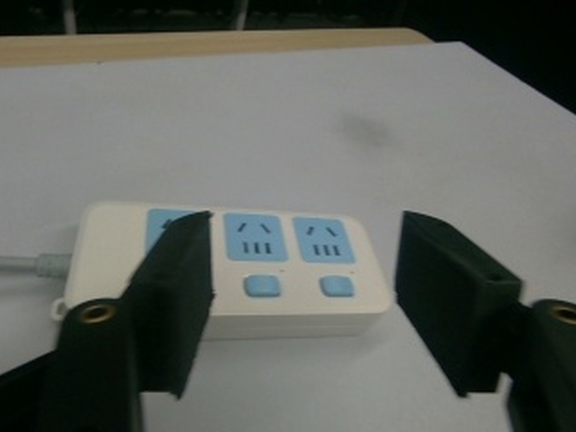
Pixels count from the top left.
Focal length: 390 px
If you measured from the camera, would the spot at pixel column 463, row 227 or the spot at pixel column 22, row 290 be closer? spot at pixel column 22, row 290
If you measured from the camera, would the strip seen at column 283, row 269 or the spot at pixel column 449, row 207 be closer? strip seen at column 283, row 269
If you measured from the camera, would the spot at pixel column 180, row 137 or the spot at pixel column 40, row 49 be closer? spot at pixel column 180, row 137
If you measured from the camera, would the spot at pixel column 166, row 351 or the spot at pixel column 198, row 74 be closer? spot at pixel column 166, row 351
